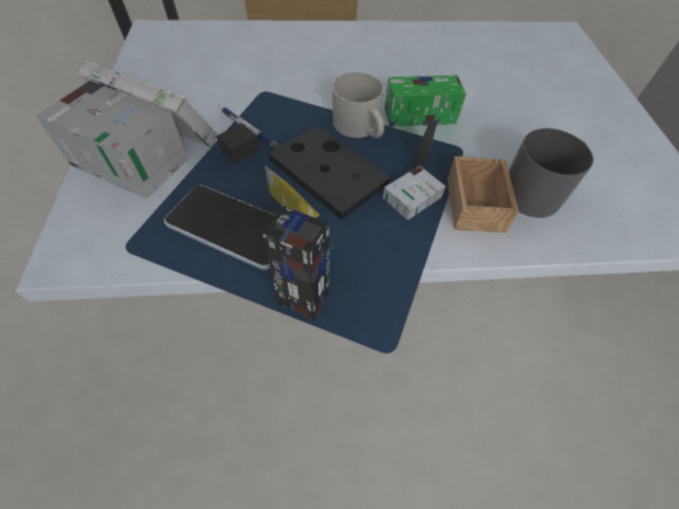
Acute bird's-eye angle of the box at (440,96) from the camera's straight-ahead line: 82 degrees
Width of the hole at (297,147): 2.1 centimeters
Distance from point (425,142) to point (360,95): 16.3 centimeters
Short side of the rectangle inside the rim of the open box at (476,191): 5.7 centimeters
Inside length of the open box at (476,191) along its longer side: 8.1 centimeters
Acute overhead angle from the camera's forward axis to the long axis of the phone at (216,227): 66 degrees
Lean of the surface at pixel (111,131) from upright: 90 degrees
